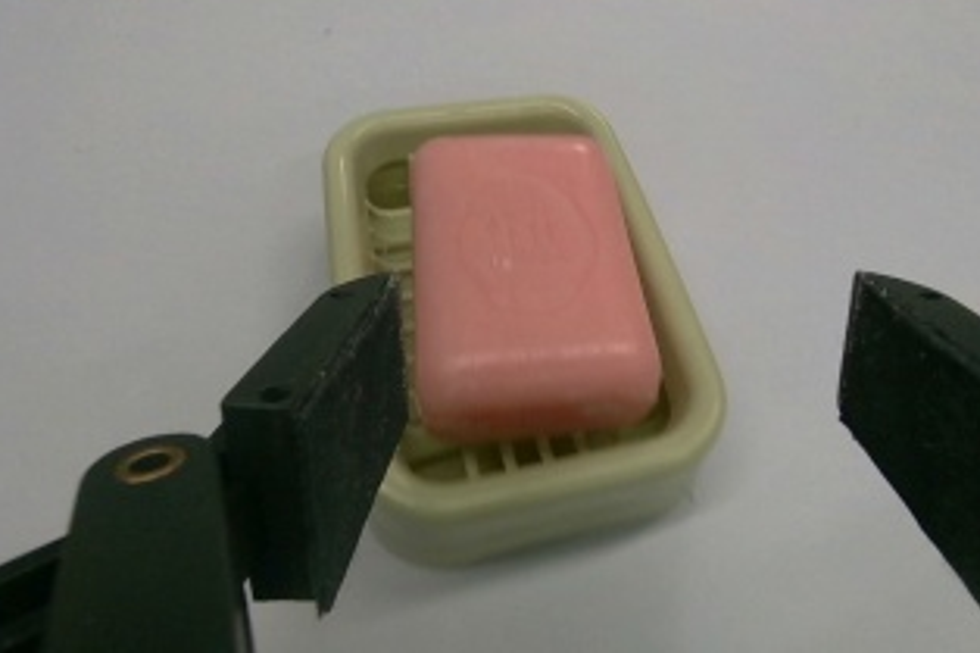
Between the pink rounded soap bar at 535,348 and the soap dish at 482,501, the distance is 0.034 meters.
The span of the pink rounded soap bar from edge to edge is 0.051 meters.
